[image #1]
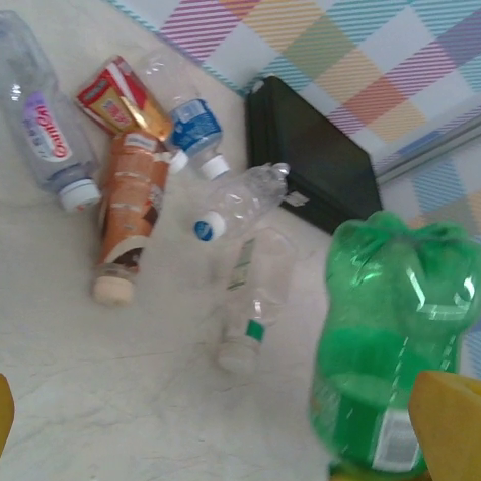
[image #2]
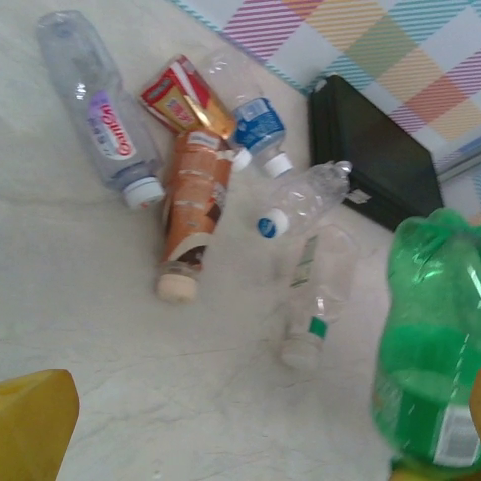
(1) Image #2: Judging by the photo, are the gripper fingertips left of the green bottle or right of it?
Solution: Left.
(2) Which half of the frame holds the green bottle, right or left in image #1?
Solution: Right.
